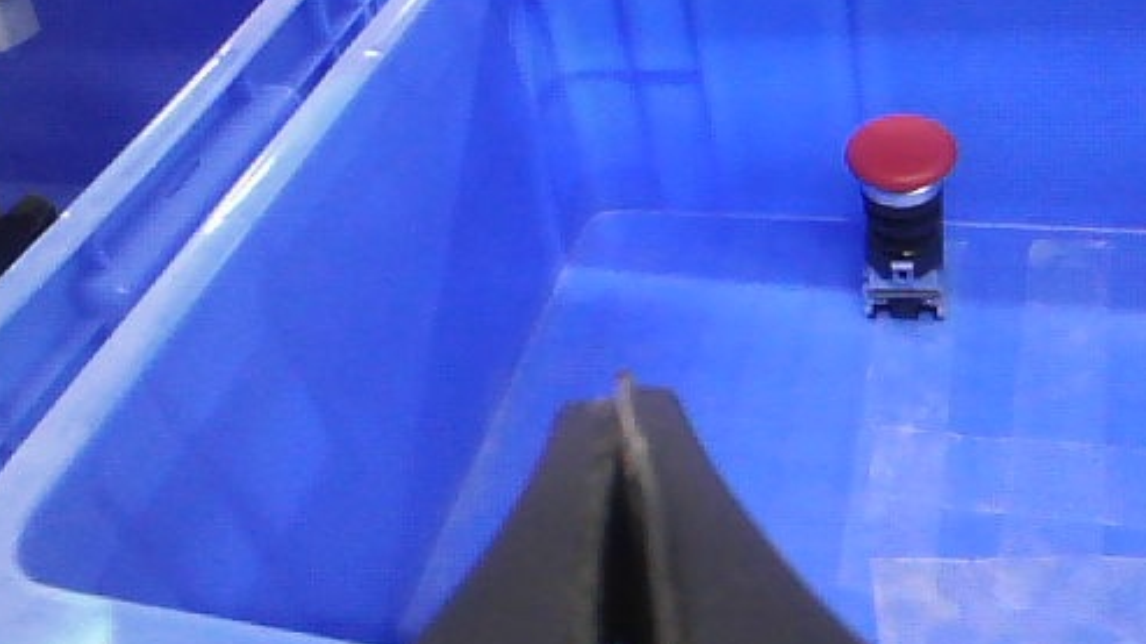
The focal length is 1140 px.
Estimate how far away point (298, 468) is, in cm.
33.2
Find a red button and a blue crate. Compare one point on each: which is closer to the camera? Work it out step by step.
Red button: pixel (900, 154), depth: about 41.7 cm
Blue crate: pixel (194, 19), depth: about 54.0 cm
Compare the depths: 41.7 < 54.0
Closer to the camera: red button
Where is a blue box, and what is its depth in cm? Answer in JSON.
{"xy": [566, 177], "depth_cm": 51.5}
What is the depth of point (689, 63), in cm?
47.6
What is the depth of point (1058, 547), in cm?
36.8
